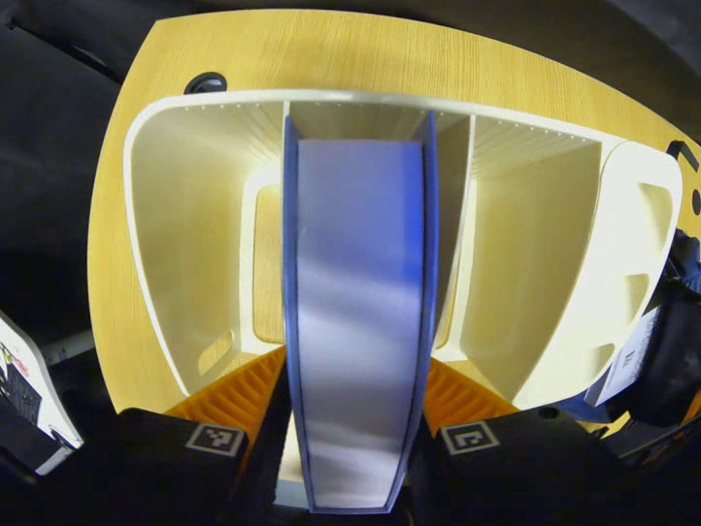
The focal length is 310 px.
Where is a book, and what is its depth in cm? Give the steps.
Position in the image: (356, 298)
Opposite edges: (283, 313), (435, 313)
Span in the image = 435 - 283 = 152 px
True span ≈ 4.6 cm
Depth = focal length × true span / span in the image = 310 × 4.6 / 152 = 9.4 cm
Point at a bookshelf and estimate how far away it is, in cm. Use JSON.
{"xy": [186, 240], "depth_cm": 18.8}
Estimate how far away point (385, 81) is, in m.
0.28
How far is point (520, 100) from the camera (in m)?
0.28
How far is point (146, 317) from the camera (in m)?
0.29
